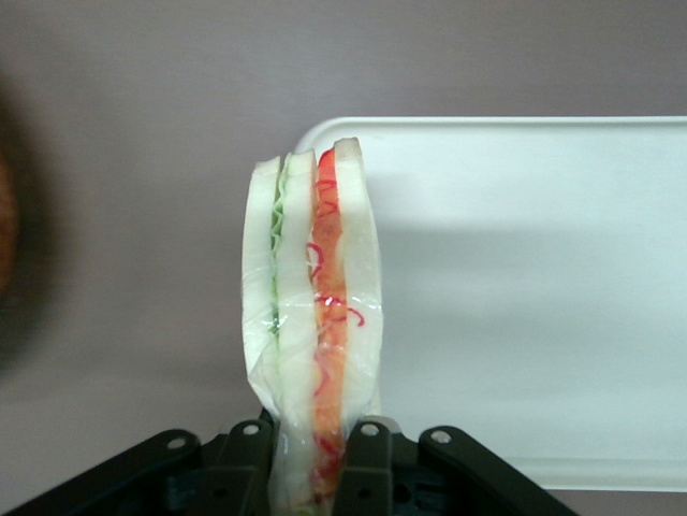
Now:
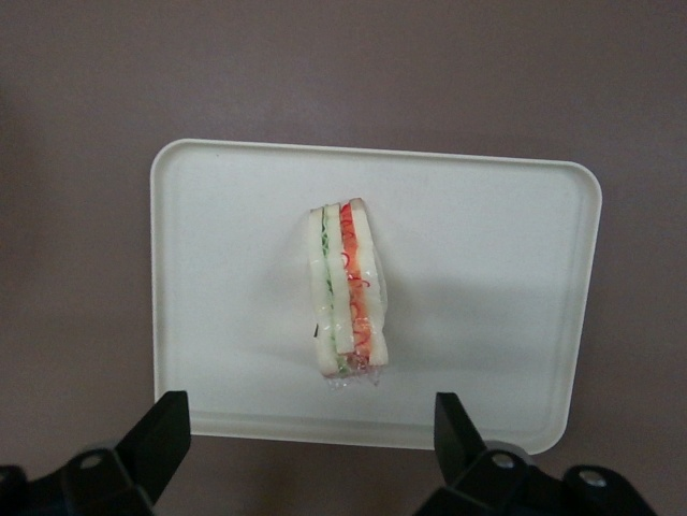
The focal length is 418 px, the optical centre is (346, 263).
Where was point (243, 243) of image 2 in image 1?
[409, 251]
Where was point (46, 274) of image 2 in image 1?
[156, 303]
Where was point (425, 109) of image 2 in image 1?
[668, 53]
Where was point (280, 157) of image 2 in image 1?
[462, 135]
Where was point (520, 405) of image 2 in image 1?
out of view
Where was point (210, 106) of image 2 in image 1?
[366, 71]
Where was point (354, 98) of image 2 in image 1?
[567, 45]
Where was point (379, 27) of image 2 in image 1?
out of view
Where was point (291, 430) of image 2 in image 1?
hidden
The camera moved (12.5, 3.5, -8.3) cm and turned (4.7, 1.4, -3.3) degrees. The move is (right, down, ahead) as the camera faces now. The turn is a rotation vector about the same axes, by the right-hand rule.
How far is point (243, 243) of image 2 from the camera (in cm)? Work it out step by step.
Same point in image 1: (409, 251)
Lens distortion: small
Corrected for the turn = (409, 251) rotated by (-4.7, -1.4, 3.3) degrees = (398, 289)
Shift in x = 398 - 243 = 155 px
Pixels from centre = 398 - 346 = 52 px
Depth = (focal length * move right - pixels from centre * move ahead) / shift = (418 * 12.5 - 52 * (-8.3)) / 155 = (5225 - (-431.6)) / 155 = 5656.6 / 155 = 36.5 cm
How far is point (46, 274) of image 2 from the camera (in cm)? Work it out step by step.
Same point in image 1: (156, 303)
Lens distortion: small
Corrected for the turn = (156, 303) rotated by (-4.7, -1.4, 3.3) degrees = (138, 327)
Shift in x = 138 - 46 = 92 px
Pixels from centre = 138 - 346 = -208 px
Depth = (focal length * move right - pixels from centre * move ahead) / shift = (418 * 12.5 - (-208) * (-8.3)) / 92 = (5225 - 1726.4) / 92 = 3498.6 / 92 = 38.0 cm
